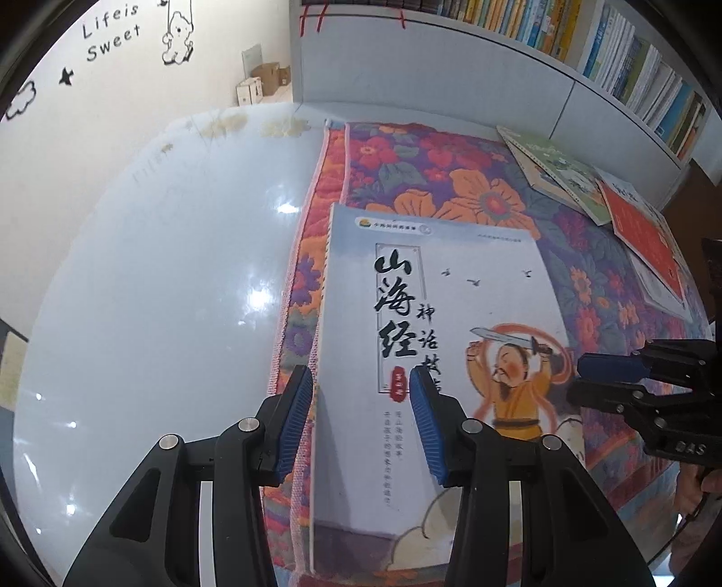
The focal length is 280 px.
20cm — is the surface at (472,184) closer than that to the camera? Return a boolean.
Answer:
False
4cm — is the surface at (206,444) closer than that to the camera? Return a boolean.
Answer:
False
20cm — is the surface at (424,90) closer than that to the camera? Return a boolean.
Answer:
False
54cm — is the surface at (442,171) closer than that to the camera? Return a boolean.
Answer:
True
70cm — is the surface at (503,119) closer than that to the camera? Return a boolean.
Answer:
True
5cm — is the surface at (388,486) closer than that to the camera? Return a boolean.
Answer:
False
